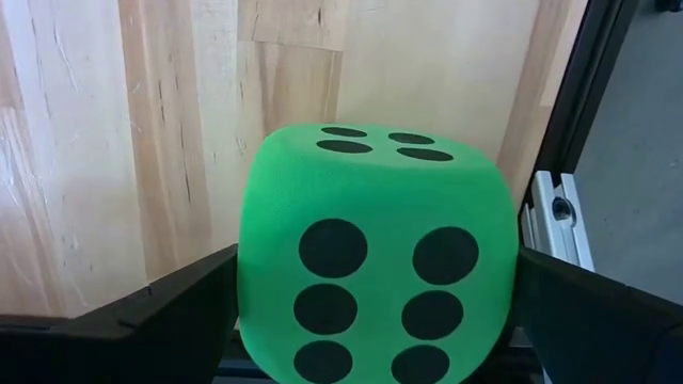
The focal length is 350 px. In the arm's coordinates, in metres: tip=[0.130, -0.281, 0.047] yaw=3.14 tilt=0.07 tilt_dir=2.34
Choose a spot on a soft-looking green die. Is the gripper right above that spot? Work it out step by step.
Soft-looking green die: pixel (378, 238)
Going straight down, the gripper lands at: (376, 255)
Gap right in the picture ≈ -0.003 m
Gap up in the picture ≈ 0.018 m
Picture right, in the arm's axes = (cos(yaw), sin(yaw)) = (cos(3.14), sin(3.14)) = (-1.000, 0.002)
Picture up, in the arm's axes = (-sin(yaw), cos(yaw)) = (-0.002, -1.000)
Move = gap right * picture right + gap up * picture up = -0.003 * (-1.000, 0.002) + 0.018 * (-0.002, -1.000) = (0.003, -0.018) m
Target = tip + move = (0.130, -0.281) + (0.003, -0.018) = (0.133, -0.299) m
Distance to move = sqrt(0.003^2 + (-0.018)^2) = 0.018 m
Lined up (within 0.02 m)? 0.018 < 0.02, so yes
